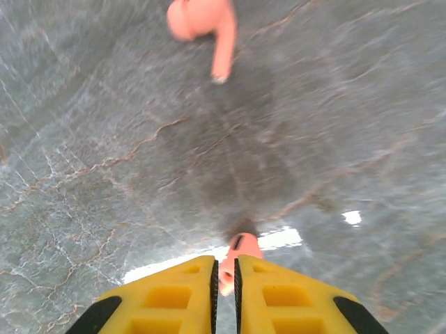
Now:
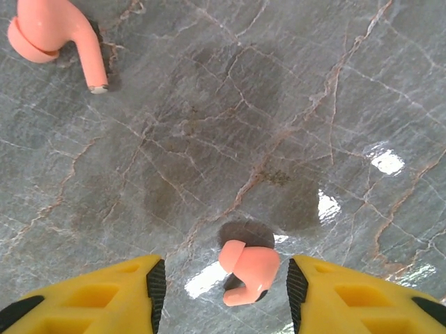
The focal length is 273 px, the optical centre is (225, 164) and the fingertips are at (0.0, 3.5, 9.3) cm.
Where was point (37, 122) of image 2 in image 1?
[145, 83]
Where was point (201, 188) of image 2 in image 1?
[259, 190]
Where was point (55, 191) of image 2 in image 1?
[129, 147]
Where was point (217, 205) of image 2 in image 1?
[265, 209]
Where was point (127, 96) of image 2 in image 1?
[234, 93]
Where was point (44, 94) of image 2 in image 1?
[164, 62]
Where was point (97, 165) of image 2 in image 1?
[180, 139]
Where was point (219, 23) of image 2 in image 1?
[333, 66]
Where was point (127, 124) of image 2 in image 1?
[222, 115]
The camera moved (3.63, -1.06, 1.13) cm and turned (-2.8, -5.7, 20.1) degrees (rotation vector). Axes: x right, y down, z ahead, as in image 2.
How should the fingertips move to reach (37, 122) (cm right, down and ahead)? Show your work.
In image 1: (145, 83)
Lens distortion: small
With the camera's turn undone = (145, 83) rotated by (2.8, 5.7, -20.1) degrees = (148, 99)
Parallax in x = 148 − 37 = 111 px
Pixels from centre = 148 − 225 = -77 px
Depth = (focal length × move right − pixels from centre × move ahead) ÷ parallax = (273 × 3.63 − (-77) × 1.13) ÷ 111 = (990.99 − (-87.01)) ÷ 111 = 1078 ÷ 111 = 9.7 cm
Right of the camera = (x − centre x) × depth ÷ focal length = (37 − 225) × 9.7 ÷ 273 = -6.7 cm
Down from the camera = (y − centre y) × depth ÷ focal length = (122 − 164) × 9.7 ÷ 273 = -1.5 cm
Offset = (right, down, depth) − fingertips = (-6.7, -1.5, 9.7) − (0.0, 3.5, 9.3) = (-6.7, -5.0, 0.4) cm
Is that point where the fingertips would close? no
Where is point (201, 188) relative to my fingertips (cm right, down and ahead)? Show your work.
In image 1: (259, 190)
Lens distortion: small
With the camera's turn undone = (259, 190) rotated by (2.8, 5.7, -20.1) degrees = (291, 159)
Parallax in x = 291 − 201 = 90 px
Pixels from centre = 291 − 225 = 66 px
Depth = (focal length × move right − pixels from centre × move ahead) ÷ parallax = (273 × 3.63 − 66 × 1.13) ÷ 90 = (990.99 − 74.58) ÷ 90 = 916.41 ÷ 90 = 10.2 cm
Right of the camera = (x − centre x) × depth ÷ focal length = (201 − 225) × 10.2 ÷ 273 = -0.9 cm
Down from the camera = (y − centre y) × depth ÷ focal length = (188 − 164) × 10.2 ÷ 273 = 0.9 cm
Offset = (right, down, depth) − fingertips = (-0.9, 0.9, 10.2) − (0.0, 3.5, 9.3) = (-0.9, -2.6, 0.9) cm
Is that point where the fingertips would close? no
